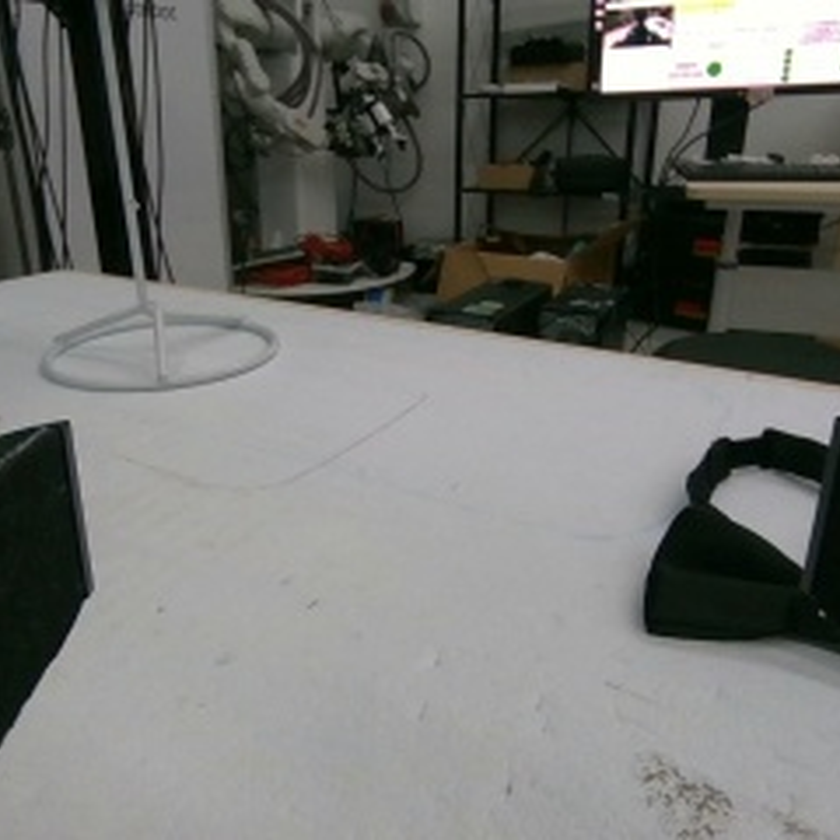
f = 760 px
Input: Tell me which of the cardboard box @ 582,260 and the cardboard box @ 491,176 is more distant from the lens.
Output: The cardboard box @ 491,176
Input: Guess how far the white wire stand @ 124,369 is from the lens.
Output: 43.4 cm
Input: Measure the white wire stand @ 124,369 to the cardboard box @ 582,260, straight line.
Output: 236.0 cm
